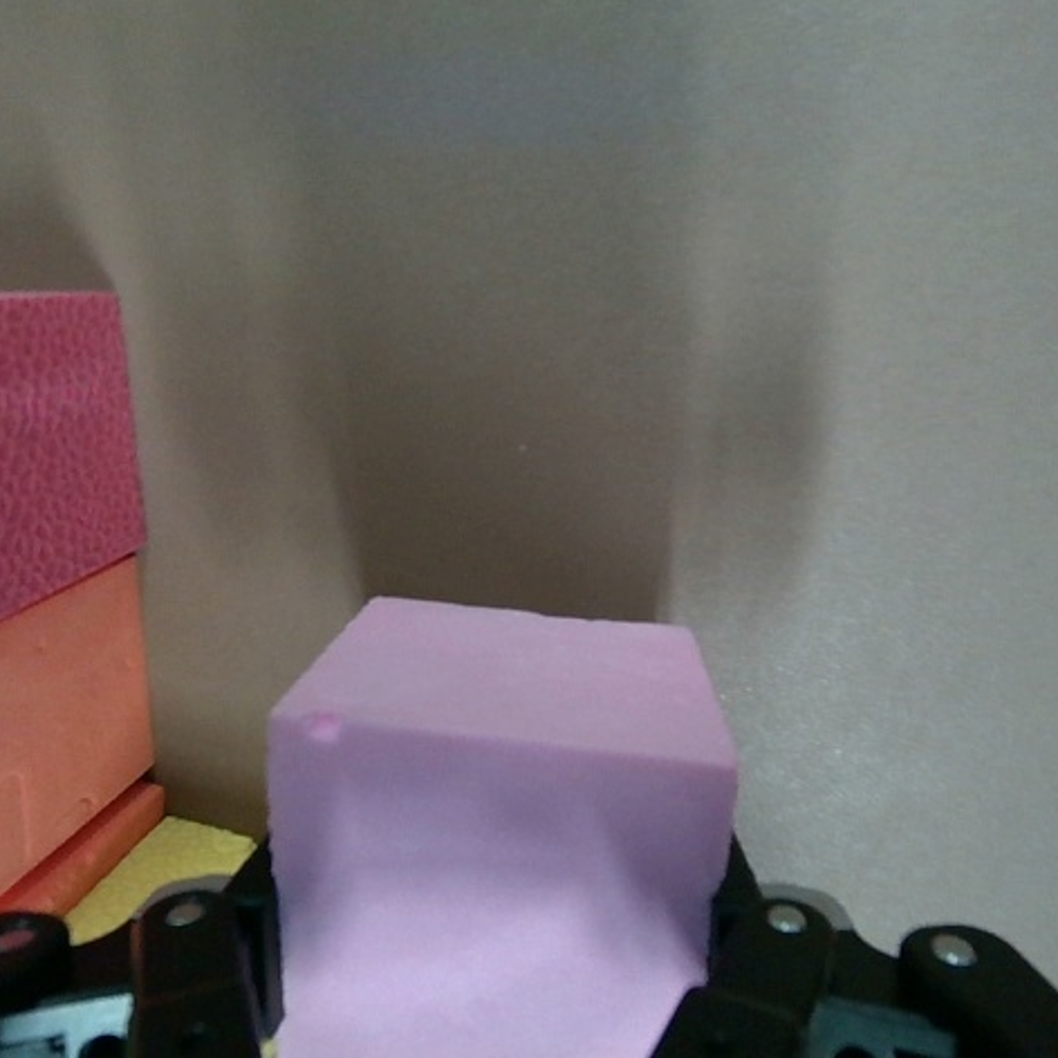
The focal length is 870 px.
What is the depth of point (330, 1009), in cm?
12.0
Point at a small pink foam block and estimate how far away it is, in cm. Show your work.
Position in the image: (505, 787)
Endpoints: (272, 828), (731, 828)
Apparent span = 731 − 272 = 459 px
Physical span ≈ 6.1 cm
Depth = focal length × physical span ÷ apparent span = 870 × 6.1 ÷ 459 = 11.6 cm
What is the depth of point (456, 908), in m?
0.116
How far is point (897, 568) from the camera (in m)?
0.188
